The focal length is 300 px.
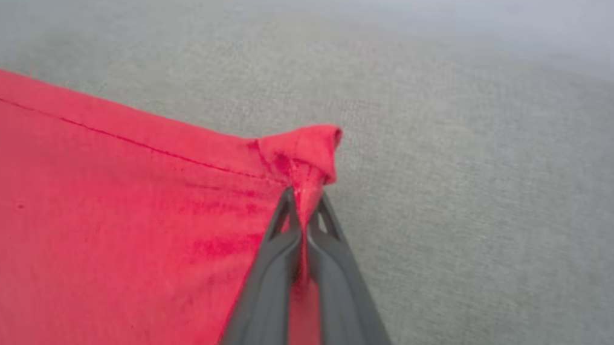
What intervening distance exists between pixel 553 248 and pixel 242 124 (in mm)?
238

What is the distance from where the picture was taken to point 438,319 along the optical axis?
180 millimetres

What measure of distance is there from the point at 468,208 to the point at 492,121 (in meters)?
0.08

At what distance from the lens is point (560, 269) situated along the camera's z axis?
192 millimetres

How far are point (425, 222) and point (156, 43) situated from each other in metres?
0.29

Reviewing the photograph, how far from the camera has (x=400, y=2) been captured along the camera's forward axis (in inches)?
16.99

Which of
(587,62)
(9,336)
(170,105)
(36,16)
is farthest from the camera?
(587,62)

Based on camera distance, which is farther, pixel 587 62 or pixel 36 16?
pixel 587 62

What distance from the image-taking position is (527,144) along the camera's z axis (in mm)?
231

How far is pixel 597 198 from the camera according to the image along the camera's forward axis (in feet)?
0.69

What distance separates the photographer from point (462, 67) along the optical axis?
0.27 metres

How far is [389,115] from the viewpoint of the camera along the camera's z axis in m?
0.24

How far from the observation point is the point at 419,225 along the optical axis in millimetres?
203

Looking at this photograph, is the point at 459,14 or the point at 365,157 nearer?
the point at 365,157

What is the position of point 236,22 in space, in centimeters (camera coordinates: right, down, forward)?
(-7.0, -14.9, 29.3)

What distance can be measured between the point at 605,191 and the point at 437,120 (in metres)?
0.13

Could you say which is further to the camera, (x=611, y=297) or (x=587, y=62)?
(x=587, y=62)

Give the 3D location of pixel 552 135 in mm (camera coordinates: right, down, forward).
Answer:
(194, -30, 234)

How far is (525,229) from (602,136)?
11.5 cm

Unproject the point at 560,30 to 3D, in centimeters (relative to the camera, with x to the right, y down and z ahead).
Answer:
(33.1, -18.6, 38.5)

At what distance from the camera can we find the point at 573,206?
0.21 meters

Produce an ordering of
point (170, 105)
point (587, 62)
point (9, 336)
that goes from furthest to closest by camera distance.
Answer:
point (587, 62), point (170, 105), point (9, 336)

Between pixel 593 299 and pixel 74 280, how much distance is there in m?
0.32
